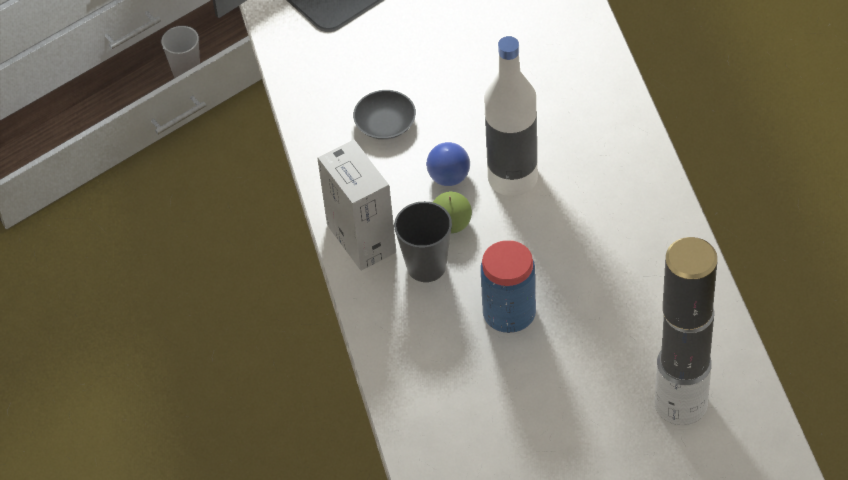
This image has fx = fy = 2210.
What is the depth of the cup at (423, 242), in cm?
326.0
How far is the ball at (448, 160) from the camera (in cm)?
328.9
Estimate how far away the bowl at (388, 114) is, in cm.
342.2
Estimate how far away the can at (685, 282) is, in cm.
278.5
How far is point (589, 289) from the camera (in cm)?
322.3
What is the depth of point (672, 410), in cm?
304.9
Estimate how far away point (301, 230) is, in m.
4.147
